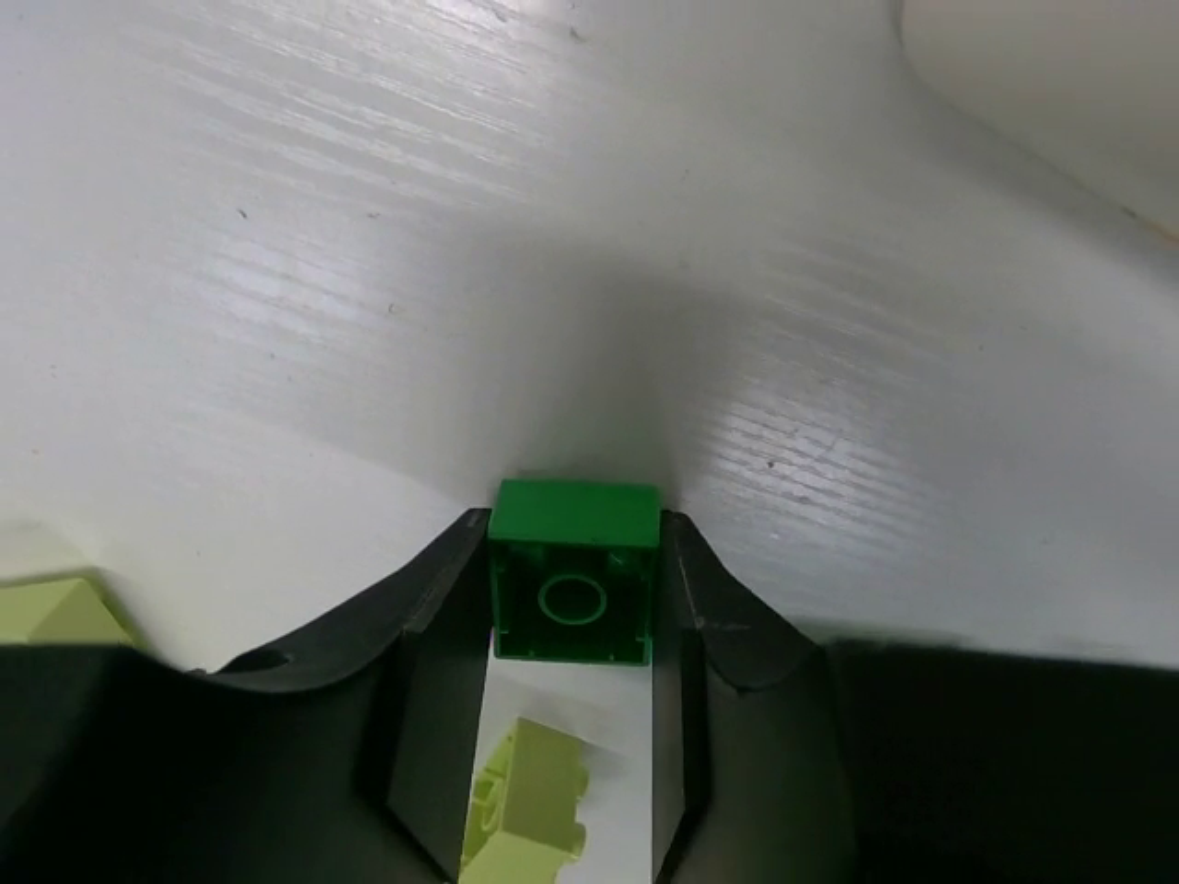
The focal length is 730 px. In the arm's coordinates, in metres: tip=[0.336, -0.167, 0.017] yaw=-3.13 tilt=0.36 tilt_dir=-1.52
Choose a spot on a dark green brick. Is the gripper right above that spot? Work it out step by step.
Dark green brick: pixel (575, 569)
Spot straight below the gripper: (560, 529)
Error right in the picture ~ 0.003 m
Error up in the picture ~ -0.002 m
Picture right, in the arm's axes = (cos(yaw), sin(yaw)) = (cos(-3.13), sin(-3.13)) = (-1.000, -0.012)
Picture up, in the arm's axes = (-sin(yaw), cos(yaw)) = (0.012, -1.000)
Move = error right * picture right + error up * picture up = 0.003 * (-1.000, -0.012) + (-0.002) * (0.012, -1.000) = (-0.003, 0.002) m
Target = tip + move = (0.336, -0.167) + (-0.003, 0.002) = (0.333, -0.165) m
Distance to move = sqrt((-0.003)**2 + 0.002**2) = 0.004 m
Lined up (within 0.02 m)? 0.004 < 0.02, so yes
